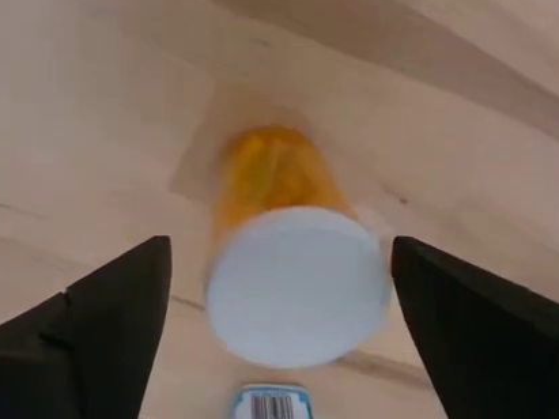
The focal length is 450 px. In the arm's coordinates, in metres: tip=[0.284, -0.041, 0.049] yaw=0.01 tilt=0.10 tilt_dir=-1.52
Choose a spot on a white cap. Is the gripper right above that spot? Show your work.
White cap: at (298, 287)
Where the gripper would land: (287, 250)
Gap right in the image ≈ 0.002 m
Gap up in the image ≈ -0.005 m
Image right, in the arm's axes = (cos(yaw), sin(yaw)) = (cos(0.01), sin(0.01)) = (1.000, 0.010)
Image up, in the arm's axes = (-sin(yaw), cos(yaw)) = (-0.010, 1.000)
Move = gap right * image right + gap up * image up = 0.002 * (1.000, 0.010) + (-0.005) * (-0.010, 1.000) = (0.002, -0.005) m
Goal = tip + move = (0.284, -0.041) + (0.002, -0.005) = (0.286, -0.046) m
Length of the move = sqrt(0.002^2 + (-0.005)^2) = 0.005 m
Lined up (within 0.02 m)? 0.005 < 0.02, so yes
